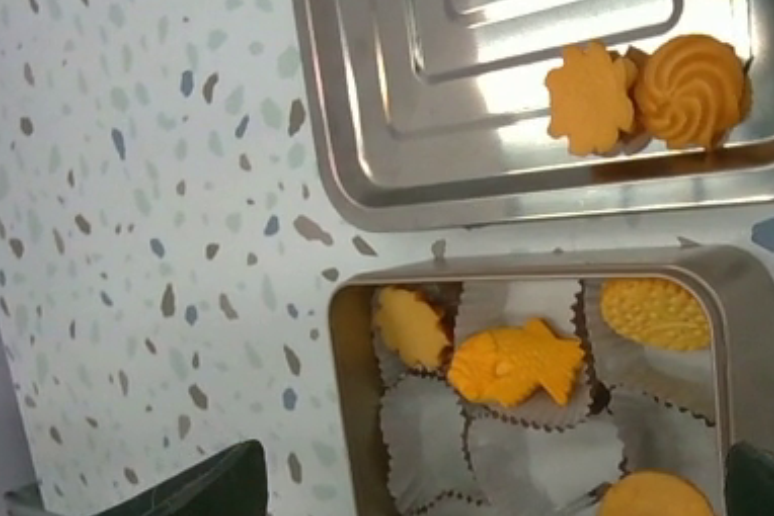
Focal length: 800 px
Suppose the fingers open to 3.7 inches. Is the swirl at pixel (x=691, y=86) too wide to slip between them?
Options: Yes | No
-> No
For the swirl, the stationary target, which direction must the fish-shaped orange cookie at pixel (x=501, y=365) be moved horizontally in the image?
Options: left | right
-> right
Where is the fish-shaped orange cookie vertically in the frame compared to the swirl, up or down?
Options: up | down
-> down
